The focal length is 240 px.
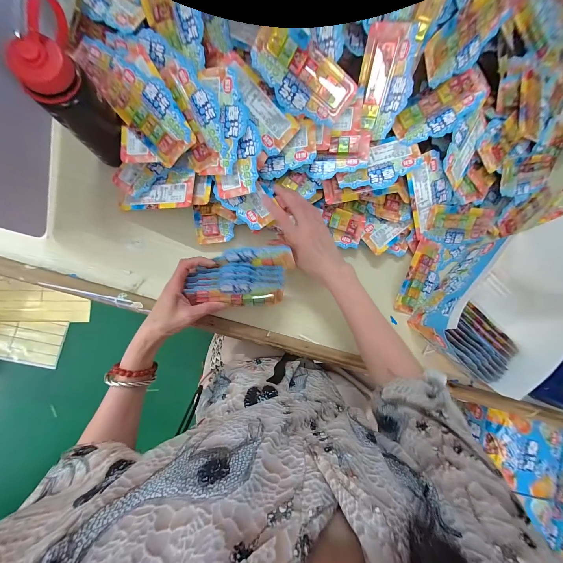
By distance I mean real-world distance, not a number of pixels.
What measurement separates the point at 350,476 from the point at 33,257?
54.2 centimetres

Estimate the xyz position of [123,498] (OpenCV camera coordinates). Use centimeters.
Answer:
(-11.8, 16.2, 17.6)

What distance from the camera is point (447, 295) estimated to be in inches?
16.51

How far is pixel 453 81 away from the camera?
0.379 m

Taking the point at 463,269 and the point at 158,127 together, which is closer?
the point at 158,127

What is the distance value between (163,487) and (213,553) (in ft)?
0.228

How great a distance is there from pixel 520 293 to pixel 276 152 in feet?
1.705

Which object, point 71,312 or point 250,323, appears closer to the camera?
point 250,323

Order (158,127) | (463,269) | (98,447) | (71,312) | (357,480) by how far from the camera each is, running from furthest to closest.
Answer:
(71,312) > (463,269) > (158,127) > (98,447) > (357,480)

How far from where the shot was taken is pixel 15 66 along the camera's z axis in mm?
242

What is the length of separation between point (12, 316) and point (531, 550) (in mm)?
1454

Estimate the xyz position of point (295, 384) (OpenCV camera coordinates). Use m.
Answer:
(0.023, 0.171, 0.392)

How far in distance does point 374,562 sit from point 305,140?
17.79 inches

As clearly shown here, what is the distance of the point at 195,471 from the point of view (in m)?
0.192

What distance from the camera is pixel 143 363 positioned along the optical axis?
0.333m

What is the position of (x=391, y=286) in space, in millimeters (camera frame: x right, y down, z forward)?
(214, 10, 459)

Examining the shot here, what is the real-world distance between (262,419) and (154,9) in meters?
0.546

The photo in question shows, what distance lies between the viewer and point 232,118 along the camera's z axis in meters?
0.345

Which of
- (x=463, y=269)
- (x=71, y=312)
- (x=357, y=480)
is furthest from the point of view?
(x=71, y=312)

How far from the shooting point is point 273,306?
43.5 cm

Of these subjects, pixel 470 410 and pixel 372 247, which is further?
pixel 470 410

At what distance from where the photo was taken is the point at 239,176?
36.3 centimetres

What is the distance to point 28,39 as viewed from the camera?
0.241 meters
